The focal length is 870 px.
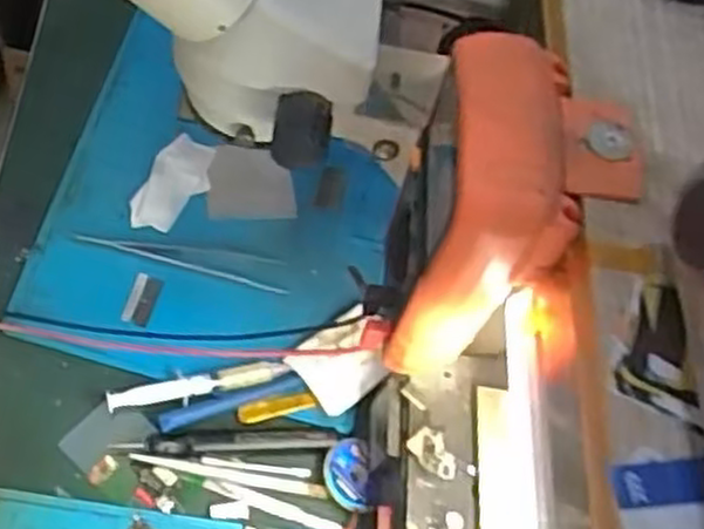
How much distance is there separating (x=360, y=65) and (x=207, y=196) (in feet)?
0.797

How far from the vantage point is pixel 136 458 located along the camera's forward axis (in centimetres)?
53.8

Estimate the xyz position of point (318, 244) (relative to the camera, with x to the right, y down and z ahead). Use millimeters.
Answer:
(-28, -15, 643)

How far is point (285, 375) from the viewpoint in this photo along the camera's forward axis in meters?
0.584

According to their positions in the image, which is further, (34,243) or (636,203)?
(34,243)

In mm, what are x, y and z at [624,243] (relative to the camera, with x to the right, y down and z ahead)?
(94, -8, 329)

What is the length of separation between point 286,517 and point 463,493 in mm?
121

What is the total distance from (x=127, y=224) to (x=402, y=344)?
0.275 metres

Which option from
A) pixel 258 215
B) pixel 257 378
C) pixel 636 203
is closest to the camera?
pixel 636 203

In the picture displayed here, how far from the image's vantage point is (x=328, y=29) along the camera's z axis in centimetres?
42.8

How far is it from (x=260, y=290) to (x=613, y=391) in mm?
349

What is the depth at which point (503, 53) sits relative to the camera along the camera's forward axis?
339 mm

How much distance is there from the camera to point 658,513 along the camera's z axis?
282 millimetres

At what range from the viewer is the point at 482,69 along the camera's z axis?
1.101ft

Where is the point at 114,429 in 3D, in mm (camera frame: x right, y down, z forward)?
(-155, 107, 545)

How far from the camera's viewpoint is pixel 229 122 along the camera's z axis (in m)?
0.501

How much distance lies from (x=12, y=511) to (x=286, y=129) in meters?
0.289

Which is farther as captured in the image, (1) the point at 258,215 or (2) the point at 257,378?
(1) the point at 258,215

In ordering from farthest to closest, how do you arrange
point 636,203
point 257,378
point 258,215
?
point 258,215, point 257,378, point 636,203

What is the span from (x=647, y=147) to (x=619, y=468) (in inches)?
4.99

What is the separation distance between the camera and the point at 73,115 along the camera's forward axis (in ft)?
2.473

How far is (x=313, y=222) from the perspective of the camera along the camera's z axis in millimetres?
655
